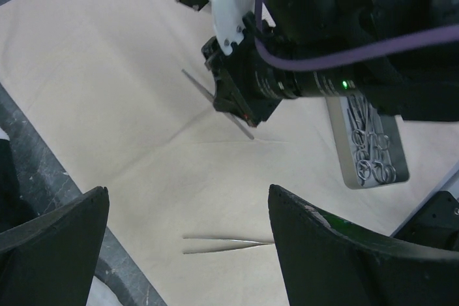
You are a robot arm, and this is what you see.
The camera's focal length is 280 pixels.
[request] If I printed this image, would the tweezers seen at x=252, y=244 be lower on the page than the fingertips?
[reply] yes
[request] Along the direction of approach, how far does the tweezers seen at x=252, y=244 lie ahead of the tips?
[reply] 7.4cm
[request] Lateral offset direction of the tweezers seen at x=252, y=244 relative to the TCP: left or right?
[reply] right
